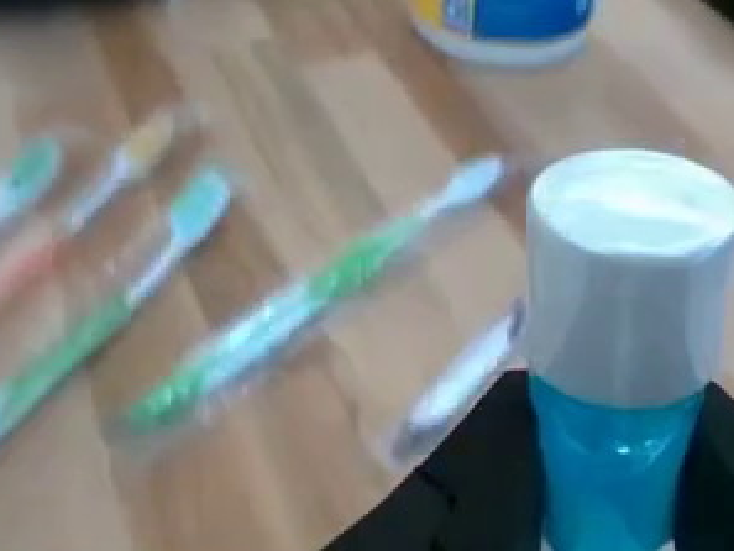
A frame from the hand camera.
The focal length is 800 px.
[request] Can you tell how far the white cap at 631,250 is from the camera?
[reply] About 73 mm
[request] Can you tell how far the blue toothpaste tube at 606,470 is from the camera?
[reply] About 84 mm
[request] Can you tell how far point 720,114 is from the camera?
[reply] About 413 mm
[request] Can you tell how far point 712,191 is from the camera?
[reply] About 78 mm
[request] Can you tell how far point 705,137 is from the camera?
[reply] About 399 mm
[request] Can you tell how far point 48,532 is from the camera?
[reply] About 266 mm
